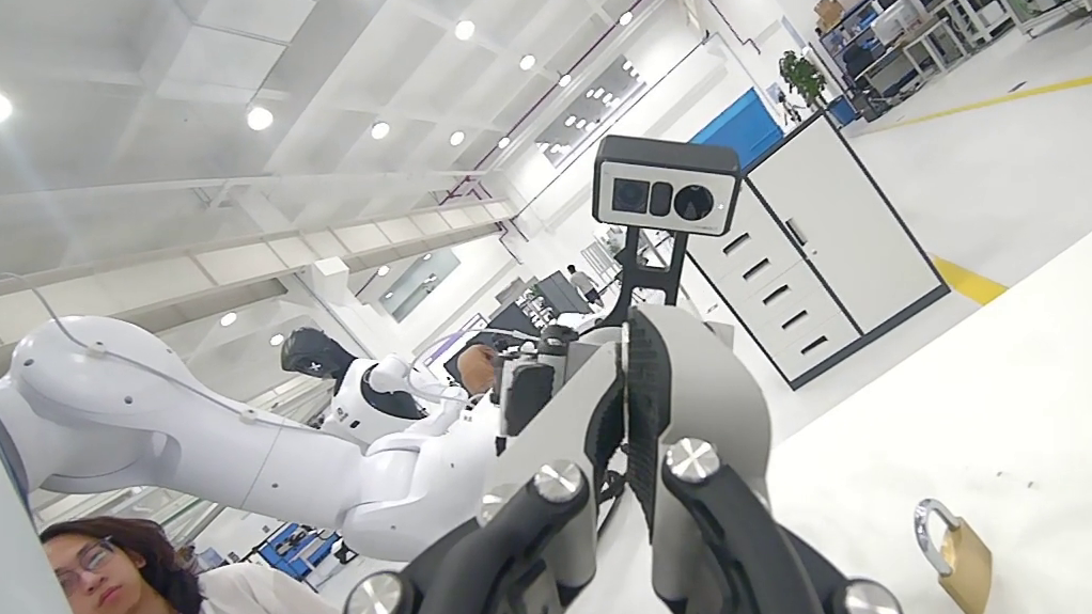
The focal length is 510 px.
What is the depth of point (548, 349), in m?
0.22
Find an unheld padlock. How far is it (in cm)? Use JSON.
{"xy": [952, 566], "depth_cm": 27.0}
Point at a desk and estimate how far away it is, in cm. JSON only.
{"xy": [1088, 399], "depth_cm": 32.0}
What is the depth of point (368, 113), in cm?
489.1
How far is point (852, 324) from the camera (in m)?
2.13
